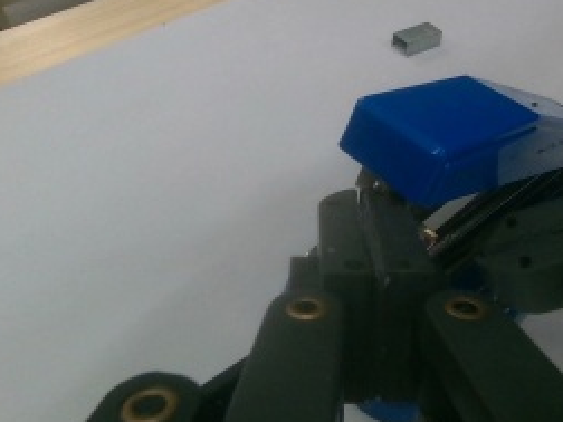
1. Is the spot at x=539, y=336 in front of the staple block at x=416, y=39, as seen from the camera?
yes
2. Camera distance of the spot at x=21, y=318 in mm? Tell me briefly.
Looks like 159 millimeters.
3. The staple block at x=416, y=39 to the spot at x=168, y=349, how far in mm? Tell me briefly.
Around 194 millimeters, point to point.
4. Depth estimate for the spot at x=398, y=77, please. [mm] Answer in a sentence.
The depth is 237 millimeters.
5. In this picture, how far from the camera is the spot at x=168, y=349 in mm? Answer in a sentence.
The camera is 149 millimeters from the spot at x=168, y=349.
6. How far apart are the spot at x=59, y=246 and the spot at x=539, y=336 in real space, point to point in mm? Tell me briefly.
Best guess: 164 millimeters.
7. I want to know how far the spot at x=398, y=77 is from the spot at x=99, y=353. [mm] Tell me briefly.
Looks like 180 millimeters.
8. does the spot at x=99, y=353 sit closer to the lens than the spot at x=237, y=248 does
yes
